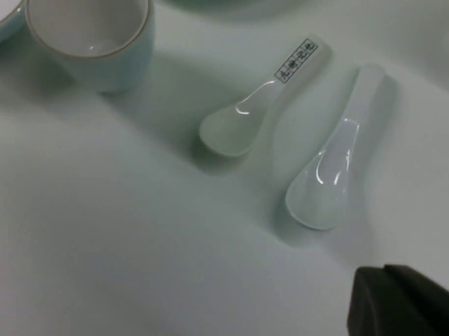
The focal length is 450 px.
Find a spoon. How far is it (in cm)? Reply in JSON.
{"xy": [230, 126], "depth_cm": 32.0}
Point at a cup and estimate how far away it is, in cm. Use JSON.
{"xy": [95, 33], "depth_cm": 34.0}
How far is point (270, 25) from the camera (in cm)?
34.9
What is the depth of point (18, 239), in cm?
30.3
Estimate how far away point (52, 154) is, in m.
0.318
